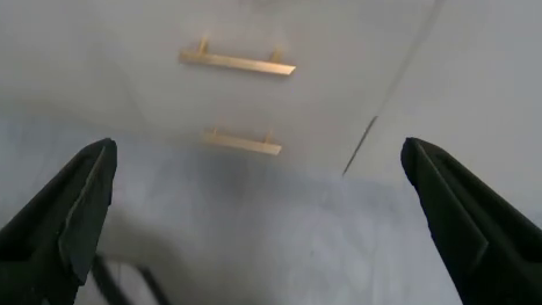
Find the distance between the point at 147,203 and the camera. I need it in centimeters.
80.3 cm, roughly.
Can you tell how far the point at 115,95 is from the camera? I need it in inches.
It's roughly 25.9 in from the lens.
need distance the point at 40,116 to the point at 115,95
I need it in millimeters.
About 269 mm, straight-line.
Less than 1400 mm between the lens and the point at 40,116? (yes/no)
Yes
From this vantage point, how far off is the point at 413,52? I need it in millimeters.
It's roughly 466 mm from the lens.
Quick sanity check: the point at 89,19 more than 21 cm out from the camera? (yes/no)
Yes
